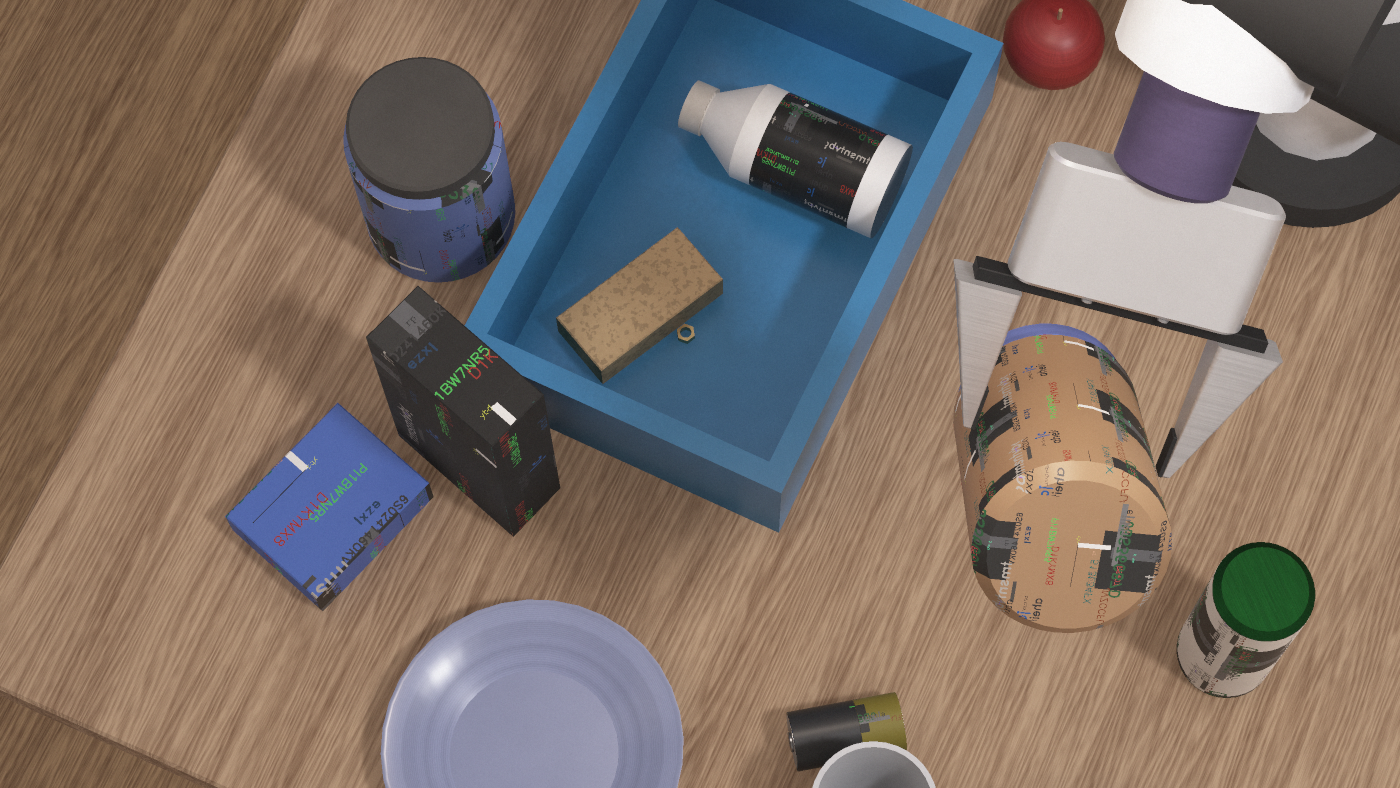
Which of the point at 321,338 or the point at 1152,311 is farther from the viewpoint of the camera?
the point at 321,338

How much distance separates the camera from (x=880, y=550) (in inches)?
64.30

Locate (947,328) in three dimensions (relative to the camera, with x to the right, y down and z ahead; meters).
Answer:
(0.144, -0.038, 1.678)

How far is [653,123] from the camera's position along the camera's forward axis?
5.640 feet

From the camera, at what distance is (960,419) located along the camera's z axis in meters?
1.29

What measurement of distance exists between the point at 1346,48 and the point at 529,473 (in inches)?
23.80

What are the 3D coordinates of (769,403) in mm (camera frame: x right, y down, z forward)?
(40, 5, 1660)

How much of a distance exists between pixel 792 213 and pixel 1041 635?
0.29 metres

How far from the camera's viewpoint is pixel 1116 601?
121.6cm

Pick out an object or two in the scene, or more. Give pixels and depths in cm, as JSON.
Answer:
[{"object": "box", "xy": [640, 305], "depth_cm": 165.5}]

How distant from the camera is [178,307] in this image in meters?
1.69

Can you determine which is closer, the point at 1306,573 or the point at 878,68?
the point at 1306,573

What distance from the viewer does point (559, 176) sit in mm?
1630

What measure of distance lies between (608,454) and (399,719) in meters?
0.20

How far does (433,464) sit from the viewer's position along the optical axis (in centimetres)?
164.7

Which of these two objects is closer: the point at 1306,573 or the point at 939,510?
the point at 1306,573

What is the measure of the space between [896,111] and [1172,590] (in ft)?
1.08

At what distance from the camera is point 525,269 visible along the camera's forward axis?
162.0 centimetres
